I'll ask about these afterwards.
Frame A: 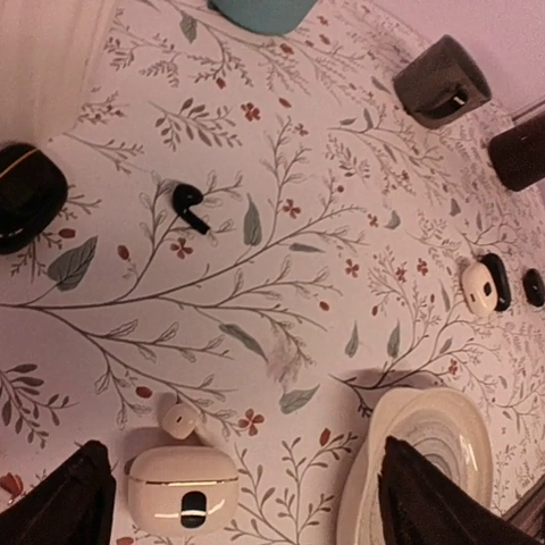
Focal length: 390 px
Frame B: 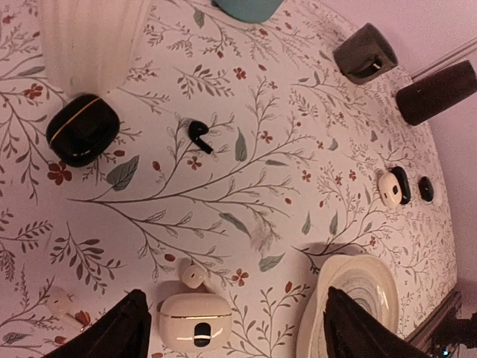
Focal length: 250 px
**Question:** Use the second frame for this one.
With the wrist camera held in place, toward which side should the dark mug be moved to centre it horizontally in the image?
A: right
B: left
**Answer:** B

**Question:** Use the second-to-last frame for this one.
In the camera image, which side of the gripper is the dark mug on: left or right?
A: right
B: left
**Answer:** A

